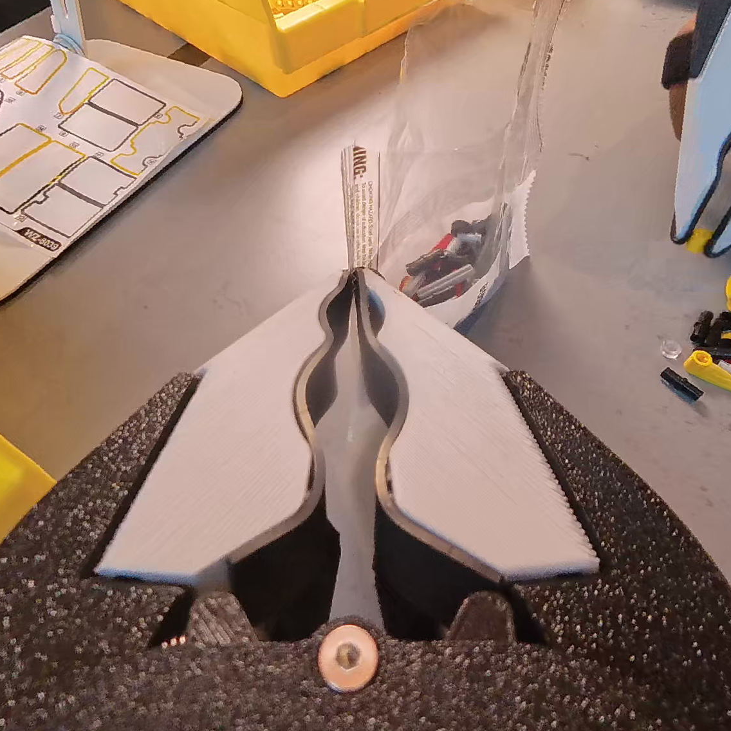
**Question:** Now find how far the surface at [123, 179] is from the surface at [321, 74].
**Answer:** Around 149 millimeters.

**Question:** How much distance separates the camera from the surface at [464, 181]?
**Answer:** Around 139 millimeters.

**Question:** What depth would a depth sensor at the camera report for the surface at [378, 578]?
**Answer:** Around 179 millimeters.

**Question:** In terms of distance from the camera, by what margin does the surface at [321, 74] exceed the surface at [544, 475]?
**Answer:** Around 257 millimeters.

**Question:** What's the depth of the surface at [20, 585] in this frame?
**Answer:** Around 64 millimeters.

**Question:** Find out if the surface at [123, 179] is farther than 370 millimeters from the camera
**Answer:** Nope.

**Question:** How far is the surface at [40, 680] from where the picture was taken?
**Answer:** Around 56 millimeters.

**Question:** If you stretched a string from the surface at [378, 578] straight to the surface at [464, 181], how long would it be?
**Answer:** Around 129 millimeters.

